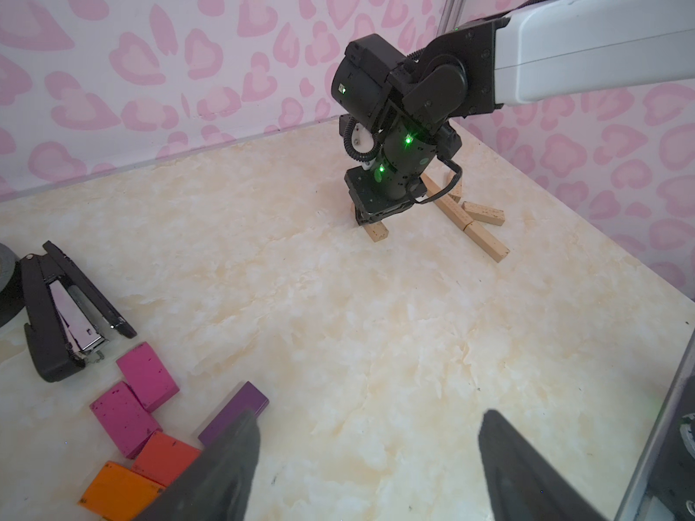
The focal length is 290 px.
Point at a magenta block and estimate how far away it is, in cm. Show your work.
Location: (127, 422)
Edges: (105, 393), (144, 444)
Apparent size = sqrt((144 - 105)^2 + (444 - 393)^2) = 64 px
Physical size ≈ 6.1 cm
Distance from the camera = focal length * physical size / apparent size = 290 * 6.1 / 64 = 27.6 cm
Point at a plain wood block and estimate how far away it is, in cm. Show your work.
Location: (486, 214)
Edges: (462, 208), (505, 219)
Apparent size = sqrt((505 - 462)^2 + (219 - 208)^2) = 44 px
Physical size ≈ 7.8 cm
Distance from the camera = focal length * physical size / apparent size = 290 * 7.8 / 44 = 51.4 cm
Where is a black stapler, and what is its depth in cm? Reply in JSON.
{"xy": [63, 337], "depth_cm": 28.1}
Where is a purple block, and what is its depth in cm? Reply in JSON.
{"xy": [249, 398], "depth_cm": 29.2}
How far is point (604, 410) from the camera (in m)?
0.36
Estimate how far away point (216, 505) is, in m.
0.07
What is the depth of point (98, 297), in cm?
31.1
